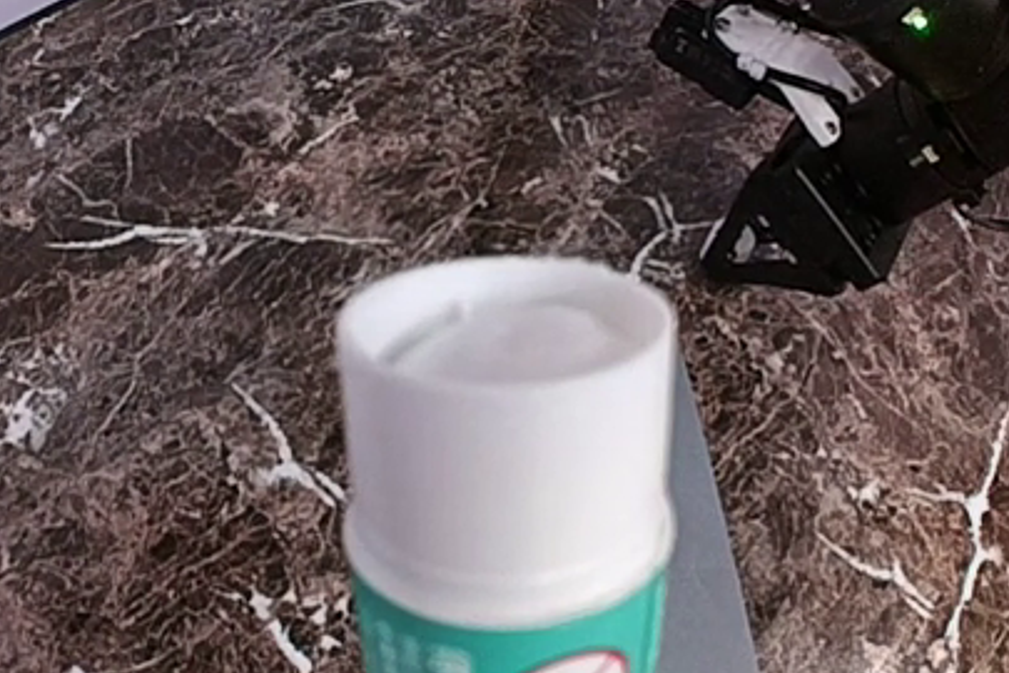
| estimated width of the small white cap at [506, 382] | 1.9 centimeters |
